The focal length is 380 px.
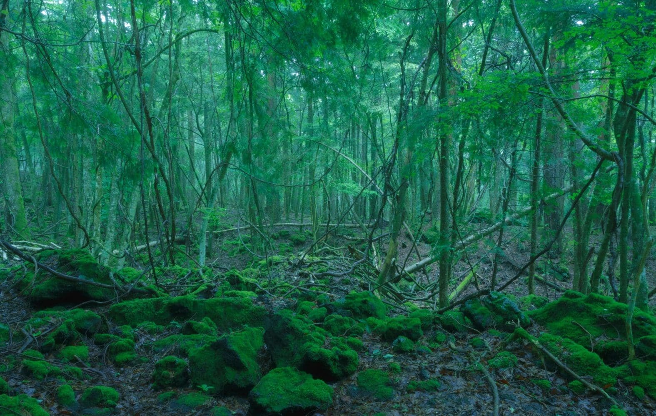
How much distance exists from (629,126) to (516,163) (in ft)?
6.48

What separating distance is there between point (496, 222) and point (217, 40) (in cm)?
1495

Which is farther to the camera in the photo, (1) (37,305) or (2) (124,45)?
(1) (37,305)

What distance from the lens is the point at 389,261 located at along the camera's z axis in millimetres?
7633

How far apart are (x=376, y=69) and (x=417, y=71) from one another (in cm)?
71

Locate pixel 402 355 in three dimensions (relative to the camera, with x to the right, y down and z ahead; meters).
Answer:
(0.92, 1.81, 4.68)

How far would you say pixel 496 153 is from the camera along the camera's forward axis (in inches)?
230

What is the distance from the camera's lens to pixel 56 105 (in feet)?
20.8

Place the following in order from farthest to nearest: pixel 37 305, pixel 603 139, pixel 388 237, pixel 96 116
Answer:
pixel 388 237, pixel 603 139, pixel 37 305, pixel 96 116

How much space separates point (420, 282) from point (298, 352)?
7.11 m

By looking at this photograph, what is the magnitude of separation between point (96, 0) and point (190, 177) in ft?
63.8

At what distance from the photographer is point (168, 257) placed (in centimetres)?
1239

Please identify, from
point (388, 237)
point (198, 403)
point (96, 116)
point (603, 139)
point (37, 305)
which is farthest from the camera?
point (388, 237)

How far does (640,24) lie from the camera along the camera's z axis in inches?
183

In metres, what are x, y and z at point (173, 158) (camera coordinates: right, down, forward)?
(-3.45, -1.12, 8.54)

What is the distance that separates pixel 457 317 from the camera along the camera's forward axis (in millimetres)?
5516

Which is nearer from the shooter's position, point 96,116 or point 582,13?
point 96,116

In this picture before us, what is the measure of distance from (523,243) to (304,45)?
1288 centimetres

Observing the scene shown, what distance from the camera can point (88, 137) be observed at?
5.70 meters

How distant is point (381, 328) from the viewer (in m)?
5.38

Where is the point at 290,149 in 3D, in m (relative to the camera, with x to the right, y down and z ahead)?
(-1.19, -1.88, 12.20)

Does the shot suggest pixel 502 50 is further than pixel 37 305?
Yes

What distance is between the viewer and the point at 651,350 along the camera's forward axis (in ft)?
13.0
